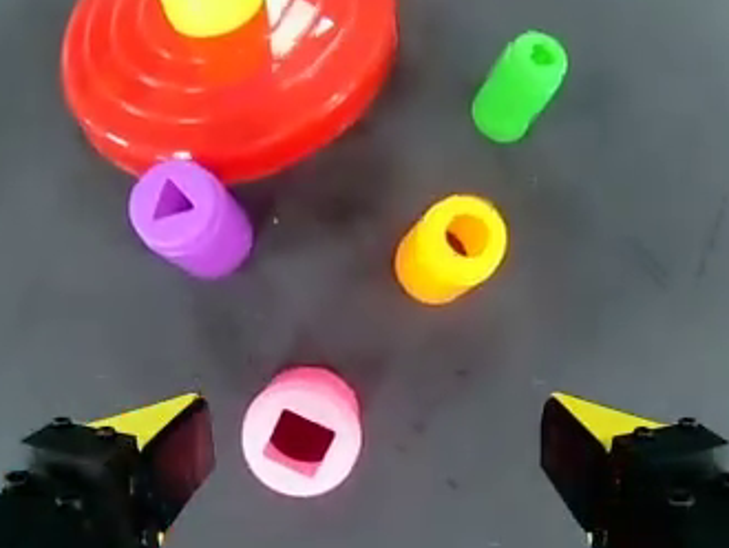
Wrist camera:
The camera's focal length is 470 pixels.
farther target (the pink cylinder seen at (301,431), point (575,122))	Point (575,122).
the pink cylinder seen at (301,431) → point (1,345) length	168 mm.
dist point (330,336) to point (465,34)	162 mm.
